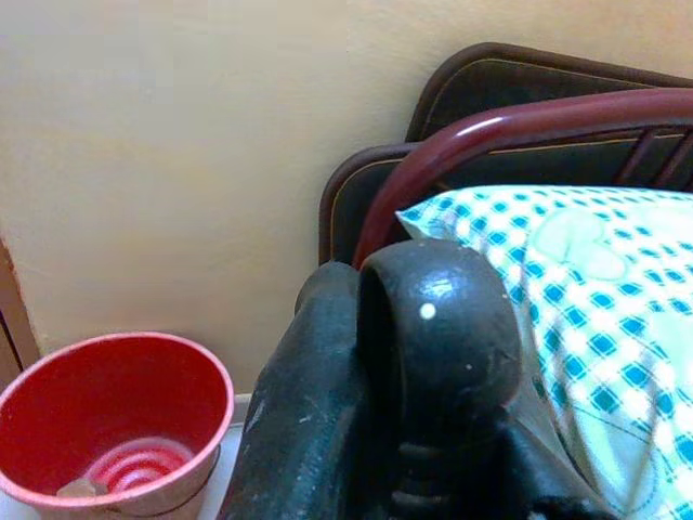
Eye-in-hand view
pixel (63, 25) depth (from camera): 43.1 cm
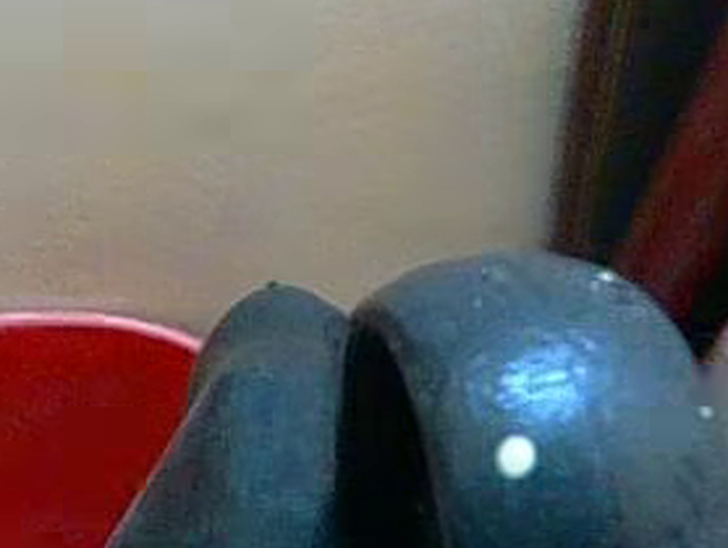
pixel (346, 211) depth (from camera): 63.3 cm
